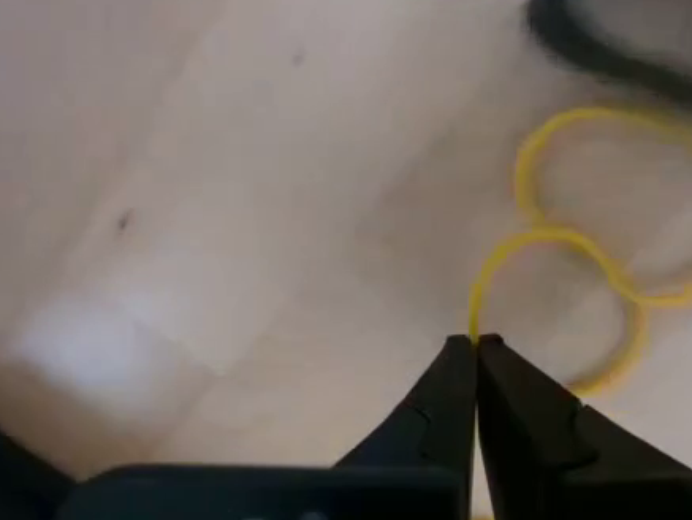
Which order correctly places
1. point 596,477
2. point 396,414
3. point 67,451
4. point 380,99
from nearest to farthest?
point 596,477, point 396,414, point 380,99, point 67,451

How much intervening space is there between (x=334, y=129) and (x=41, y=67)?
5.9 centimetres

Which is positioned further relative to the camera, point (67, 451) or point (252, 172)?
point (67, 451)

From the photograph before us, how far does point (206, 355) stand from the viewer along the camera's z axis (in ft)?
0.413

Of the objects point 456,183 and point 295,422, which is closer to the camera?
point 456,183

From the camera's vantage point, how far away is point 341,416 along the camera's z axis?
0.125 m

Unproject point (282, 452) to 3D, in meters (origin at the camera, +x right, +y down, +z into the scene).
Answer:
(-0.016, 0.049, 0.132)

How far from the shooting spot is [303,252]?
112 mm

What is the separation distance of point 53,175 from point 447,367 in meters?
0.092

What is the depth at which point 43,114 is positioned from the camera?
11.3cm

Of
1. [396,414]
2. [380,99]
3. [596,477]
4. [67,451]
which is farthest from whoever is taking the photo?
[67,451]

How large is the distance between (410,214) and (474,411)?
46mm

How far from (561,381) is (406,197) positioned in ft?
0.178

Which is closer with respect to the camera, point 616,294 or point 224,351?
point 616,294

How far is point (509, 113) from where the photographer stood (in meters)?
0.095

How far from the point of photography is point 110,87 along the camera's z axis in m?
0.108

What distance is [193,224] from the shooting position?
0.377 feet

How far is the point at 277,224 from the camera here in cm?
11.1

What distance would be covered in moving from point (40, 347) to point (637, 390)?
0.142 meters

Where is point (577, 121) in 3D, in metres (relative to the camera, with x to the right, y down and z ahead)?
(0.044, -0.026, 0.093)

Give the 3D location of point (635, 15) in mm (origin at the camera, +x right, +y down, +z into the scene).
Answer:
(51, -44, 85)

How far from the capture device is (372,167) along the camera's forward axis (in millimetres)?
103

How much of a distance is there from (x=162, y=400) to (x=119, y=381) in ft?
0.037
